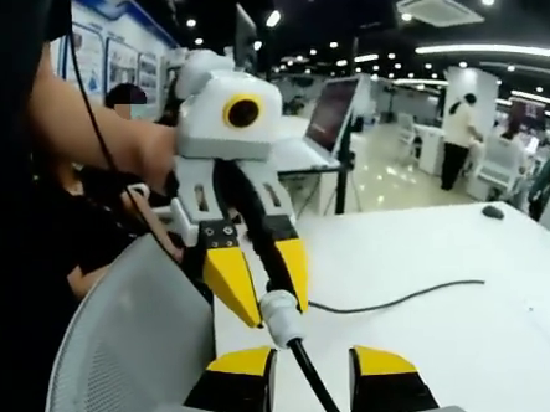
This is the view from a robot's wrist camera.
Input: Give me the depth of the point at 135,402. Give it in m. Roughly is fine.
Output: 0.2 meters
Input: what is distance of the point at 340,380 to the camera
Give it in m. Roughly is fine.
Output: 0.3 meters
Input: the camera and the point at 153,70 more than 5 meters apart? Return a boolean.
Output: false
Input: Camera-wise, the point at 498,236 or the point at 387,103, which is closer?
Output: the point at 498,236
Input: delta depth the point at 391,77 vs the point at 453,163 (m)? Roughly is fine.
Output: 2.2 meters
